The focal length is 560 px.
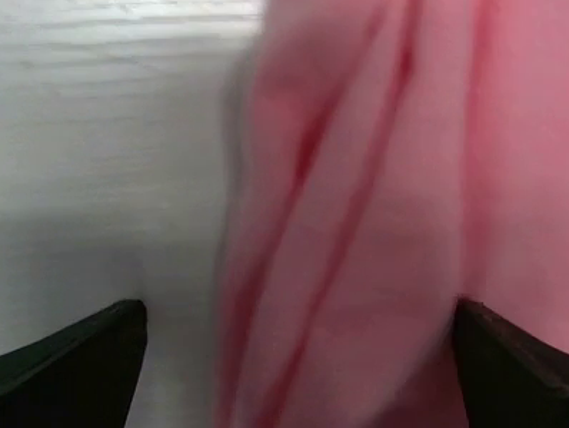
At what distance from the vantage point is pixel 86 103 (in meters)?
0.138

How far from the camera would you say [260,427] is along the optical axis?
144 millimetres

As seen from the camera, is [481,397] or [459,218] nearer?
[481,397]

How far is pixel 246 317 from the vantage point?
5.79 inches

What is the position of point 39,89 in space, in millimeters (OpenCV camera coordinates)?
(-57, -29, 136)

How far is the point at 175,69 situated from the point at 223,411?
92 millimetres

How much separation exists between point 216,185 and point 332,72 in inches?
1.61

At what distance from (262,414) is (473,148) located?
88 millimetres

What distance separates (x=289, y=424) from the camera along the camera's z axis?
0.458 feet

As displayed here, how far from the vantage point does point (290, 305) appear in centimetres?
13.7

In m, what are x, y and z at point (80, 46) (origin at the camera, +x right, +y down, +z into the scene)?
(-0.047, -0.039, 0.135)

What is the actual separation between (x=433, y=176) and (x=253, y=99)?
0.153 ft

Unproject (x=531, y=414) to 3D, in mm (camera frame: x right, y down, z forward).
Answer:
(42, 34, 91)

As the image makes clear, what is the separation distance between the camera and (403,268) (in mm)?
136

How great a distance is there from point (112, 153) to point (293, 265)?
0.053 meters

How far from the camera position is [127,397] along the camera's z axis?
14.0 centimetres

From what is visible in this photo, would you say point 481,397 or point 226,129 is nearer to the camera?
point 481,397

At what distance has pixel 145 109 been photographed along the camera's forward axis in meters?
0.140

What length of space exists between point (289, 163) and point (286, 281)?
28 millimetres

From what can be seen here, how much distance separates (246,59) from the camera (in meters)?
0.141
